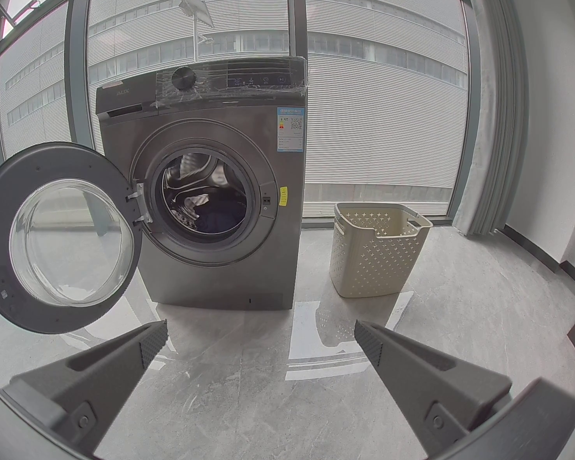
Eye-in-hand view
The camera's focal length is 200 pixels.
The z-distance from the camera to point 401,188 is 145.1 cm.
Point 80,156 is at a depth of 30.2 cm.
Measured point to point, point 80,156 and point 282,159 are 50.6 cm apart.
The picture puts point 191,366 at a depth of 53.2 cm.
